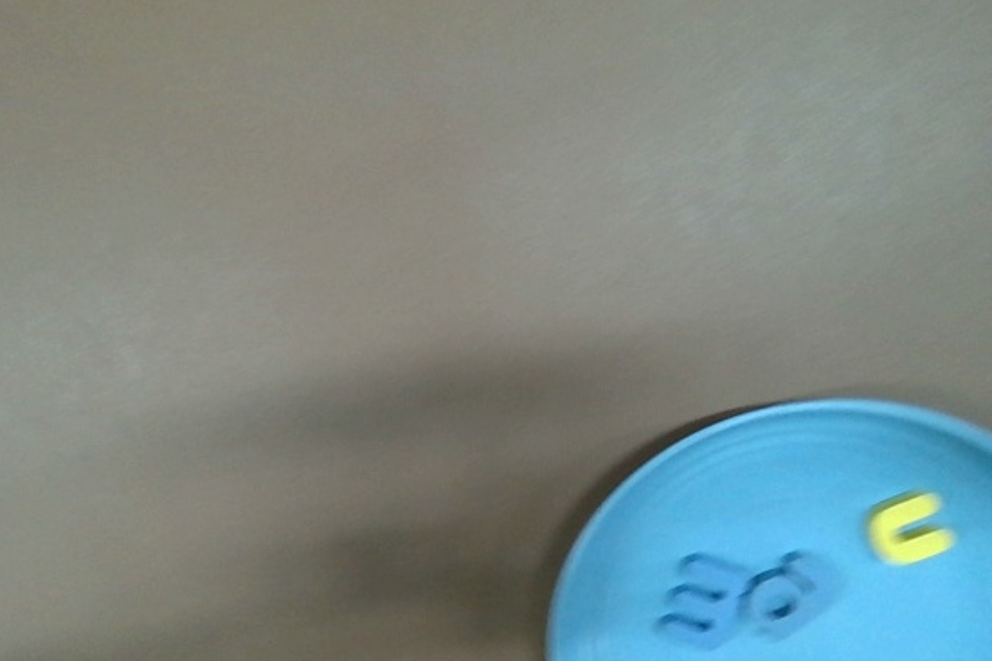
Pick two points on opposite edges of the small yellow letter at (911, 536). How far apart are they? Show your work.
True size ≈ 2.5 cm
Endpoints: (898, 496), (919, 559)
Size in pixels = √((919 − 898)² + (559 − 496)²) = 66 px
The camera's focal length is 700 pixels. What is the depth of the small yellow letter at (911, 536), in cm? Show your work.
Distance from the camera = focal length × true size / size in pixels = 700 × 2.5 / 66 = 26.5 cm
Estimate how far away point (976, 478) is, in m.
0.25
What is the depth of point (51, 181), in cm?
30.0
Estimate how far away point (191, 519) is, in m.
0.32
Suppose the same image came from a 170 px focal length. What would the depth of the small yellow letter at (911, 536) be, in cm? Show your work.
Distance from the camera = focal length × true size / size in pixels = 170 × 2.5 / 66 = 6.4 cm
